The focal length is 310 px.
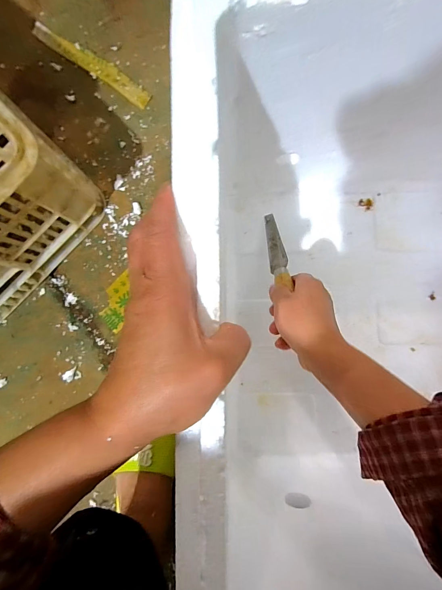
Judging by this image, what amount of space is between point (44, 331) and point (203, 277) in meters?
0.42

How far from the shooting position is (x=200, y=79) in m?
0.18

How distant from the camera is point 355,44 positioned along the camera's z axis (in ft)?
0.70

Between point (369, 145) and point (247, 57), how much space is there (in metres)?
0.20

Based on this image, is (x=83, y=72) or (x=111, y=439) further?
(x=83, y=72)

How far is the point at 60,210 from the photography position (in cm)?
41.6

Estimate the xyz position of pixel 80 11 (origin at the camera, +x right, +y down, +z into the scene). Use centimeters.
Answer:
(-23.0, -46.2, 50.3)

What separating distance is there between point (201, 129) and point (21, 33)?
1.806 feet

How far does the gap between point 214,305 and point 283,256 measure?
0.23 m

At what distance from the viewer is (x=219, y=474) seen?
0.566 feet

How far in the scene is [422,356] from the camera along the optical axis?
0.45 meters

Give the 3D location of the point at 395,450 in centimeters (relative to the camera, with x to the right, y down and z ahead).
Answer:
(11.7, 10.4, 20.8)

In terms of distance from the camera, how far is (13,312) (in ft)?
1.59

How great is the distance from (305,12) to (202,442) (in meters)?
0.27

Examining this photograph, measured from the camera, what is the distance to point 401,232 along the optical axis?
459 millimetres

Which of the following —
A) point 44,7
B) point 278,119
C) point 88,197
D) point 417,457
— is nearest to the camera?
point 417,457

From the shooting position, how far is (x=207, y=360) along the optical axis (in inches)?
6.05

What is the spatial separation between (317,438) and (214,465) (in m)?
0.32

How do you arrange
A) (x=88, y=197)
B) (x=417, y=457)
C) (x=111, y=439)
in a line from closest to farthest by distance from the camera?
(x=111, y=439)
(x=417, y=457)
(x=88, y=197)

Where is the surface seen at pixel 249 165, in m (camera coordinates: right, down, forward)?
(0.040, -0.182, 0.436)

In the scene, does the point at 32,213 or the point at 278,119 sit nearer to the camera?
the point at 278,119

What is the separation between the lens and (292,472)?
16.91 inches

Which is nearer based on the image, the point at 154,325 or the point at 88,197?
the point at 154,325
